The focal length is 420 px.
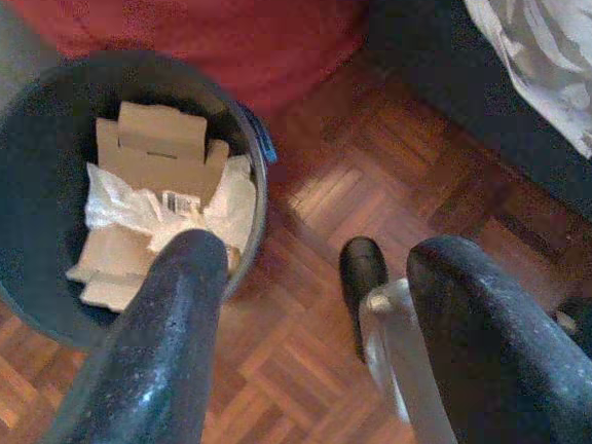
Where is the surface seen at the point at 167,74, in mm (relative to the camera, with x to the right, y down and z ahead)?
(-138, -156, 438)

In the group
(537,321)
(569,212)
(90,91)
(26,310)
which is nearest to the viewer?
(537,321)

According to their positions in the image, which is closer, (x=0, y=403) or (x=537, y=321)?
(x=537, y=321)

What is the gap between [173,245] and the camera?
0.294 feet

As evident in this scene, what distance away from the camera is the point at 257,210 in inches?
15.96

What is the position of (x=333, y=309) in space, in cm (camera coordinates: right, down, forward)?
(5.7, 13.7, 64.3)

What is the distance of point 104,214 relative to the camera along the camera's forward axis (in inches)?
20.52

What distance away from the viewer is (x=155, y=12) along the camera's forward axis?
1.249 feet

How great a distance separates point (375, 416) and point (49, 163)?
567 mm

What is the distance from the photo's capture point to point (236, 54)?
48.1cm

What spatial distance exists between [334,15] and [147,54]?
243 millimetres

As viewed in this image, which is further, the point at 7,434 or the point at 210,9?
the point at 7,434

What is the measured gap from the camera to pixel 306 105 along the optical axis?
2.214 feet

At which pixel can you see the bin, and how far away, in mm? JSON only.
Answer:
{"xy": [19, 170], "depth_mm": 428}

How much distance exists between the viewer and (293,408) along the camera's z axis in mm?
635

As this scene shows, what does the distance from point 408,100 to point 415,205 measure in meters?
0.169

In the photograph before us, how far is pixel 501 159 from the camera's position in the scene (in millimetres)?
649

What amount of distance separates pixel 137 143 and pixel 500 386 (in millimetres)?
513
